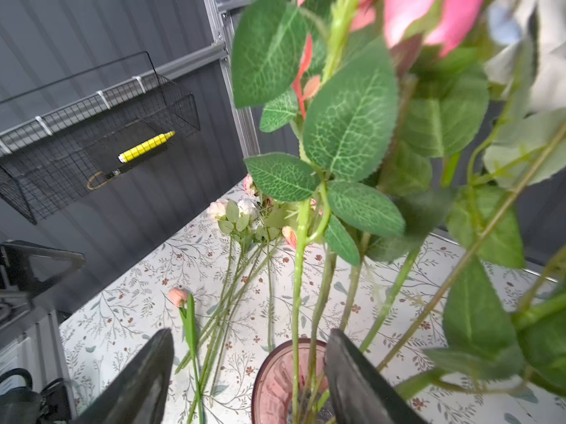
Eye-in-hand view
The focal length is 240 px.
Could the gripper sweep through the whole right half of the photo and hit the stem at [522, 186]?
Answer: yes
Would the stem at [522, 186] have to move rightward in the image to sit directly above or below the vase at [272, 389]?
Answer: no
